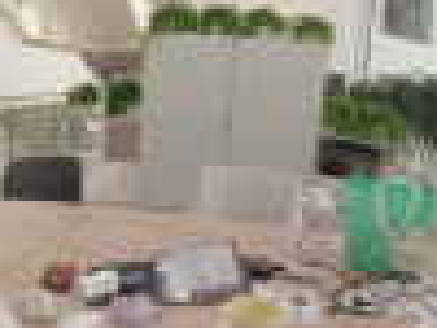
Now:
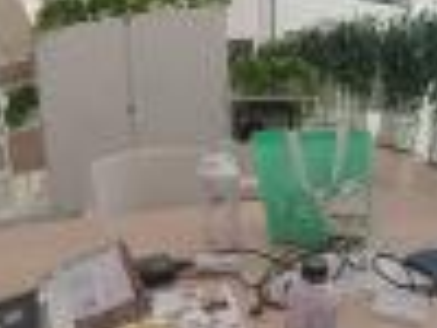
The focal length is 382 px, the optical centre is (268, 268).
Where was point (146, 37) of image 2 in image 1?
[252, 60]
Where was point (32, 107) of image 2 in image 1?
[133, 102]
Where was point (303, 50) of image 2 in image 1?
[393, 96]
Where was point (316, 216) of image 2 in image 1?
[385, 252]
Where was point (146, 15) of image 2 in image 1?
[254, 39]
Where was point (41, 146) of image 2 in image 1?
[136, 140]
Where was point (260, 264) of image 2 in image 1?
[336, 280]
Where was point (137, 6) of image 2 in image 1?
[246, 29]
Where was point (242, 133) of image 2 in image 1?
[325, 167]
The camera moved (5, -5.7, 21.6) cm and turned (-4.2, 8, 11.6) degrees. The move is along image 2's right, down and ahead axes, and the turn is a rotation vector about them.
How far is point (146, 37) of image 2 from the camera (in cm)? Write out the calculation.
Same point in image 1: (252, 60)
Lens distortion: too large to triangulate
Depth by eye ≈ 238.3 cm
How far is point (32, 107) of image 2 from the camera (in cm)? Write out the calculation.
Same point in image 1: (133, 102)
Lens distortion: too large to triangulate
Depth by eye ≈ 248.3 cm
